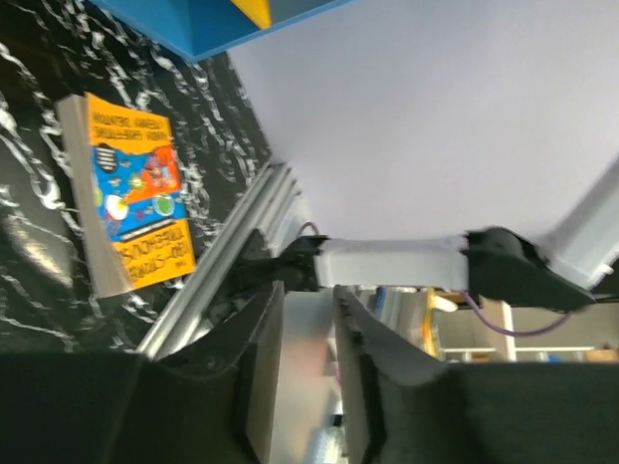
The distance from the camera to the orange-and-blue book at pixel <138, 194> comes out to 431 mm.
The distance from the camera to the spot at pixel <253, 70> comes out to 710 mm.
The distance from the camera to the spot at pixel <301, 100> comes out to 732 mm.
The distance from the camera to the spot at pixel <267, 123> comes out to 779 mm.
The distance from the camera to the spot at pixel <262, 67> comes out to 703 mm.
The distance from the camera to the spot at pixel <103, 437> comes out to 30 mm.
